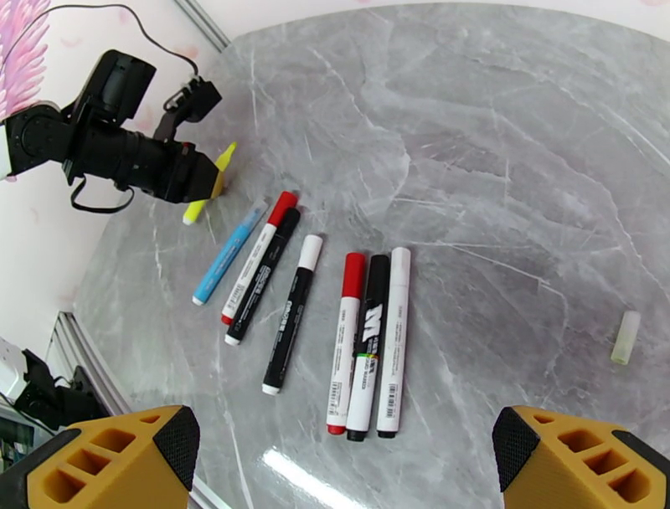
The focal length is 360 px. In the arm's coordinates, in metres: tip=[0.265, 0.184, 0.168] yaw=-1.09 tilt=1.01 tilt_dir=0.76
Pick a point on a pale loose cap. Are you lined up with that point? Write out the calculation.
Pale loose cap: pixel (625, 336)
Going straight down, the gripper lands at: (441, 423)
Error right in the image ≈ 0.145 m
Error up in the image ≈ 0.034 m
Image right, in the arm's axes = (cos(yaw), sin(yaw)) = (cos(-1.09), sin(-1.09)) = (0.462, -0.887)
Image up, in the arm's axes = (-sin(yaw), cos(yaw)) = (0.887, 0.462)
Move = error right × image right + error up × image up = 0.145 × (0.462, -0.887) + 0.034 × (0.887, 0.462) = (0.097, -0.113) m
Target = tip + move = (0.265, 0.184) + (0.097, -0.113) = (0.362, 0.071) m
Length of the move = √(0.097² + (-0.113)²) = 0.149 m
Lined up (within 0.02 m)? 0.149 ≥ 0.02, so no
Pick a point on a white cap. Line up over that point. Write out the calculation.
White cap: pixel (311, 249)
Going straight down, the gripper lands at: (441, 423)
Error right in the image ≈ -0.099 m
Error up in the image ≈ 0.153 m
Image right, in the arm's axes = (cos(yaw), sin(yaw)) = (cos(-1.09), sin(-1.09)) = (0.462, -0.887)
Image up, in the arm's axes = (-sin(yaw), cos(yaw)) = (0.887, 0.462)
Move = error right × image right + error up × image up = -0.099 × (0.462, -0.887) + 0.153 × (0.887, 0.462) = (0.090, 0.158) m
Target = tip + move = (0.265, 0.184) + (0.090, 0.158) = (0.355, 0.342) m
Length of the move = √(0.090² + 0.158²) = 0.182 m
Lined up before moving (within 0.02 m)? 0.182 ≥ 0.02, so no
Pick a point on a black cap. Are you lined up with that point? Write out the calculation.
Black cap: pixel (291, 219)
Going straight down, the gripper lands at: (441, 423)
Error right in the image ≈ -0.125 m
Error up in the image ≈ 0.193 m
Image right, in the arm's axes = (cos(yaw), sin(yaw)) = (cos(-1.09), sin(-1.09)) = (0.462, -0.887)
Image up, in the arm's axes = (-sin(yaw), cos(yaw)) = (0.887, 0.462)
Move = error right × image right + error up × image up = -0.125 × (0.462, -0.887) + 0.193 × (0.887, 0.462) = (0.113, 0.200) m
Target = tip + move = (0.265, 0.184) + (0.113, 0.200) = (0.378, 0.384) m
Length of the move = √(0.113² + 0.200²) = 0.230 m
Lined up (within 0.02 m)? 0.230 ≥ 0.02, so no
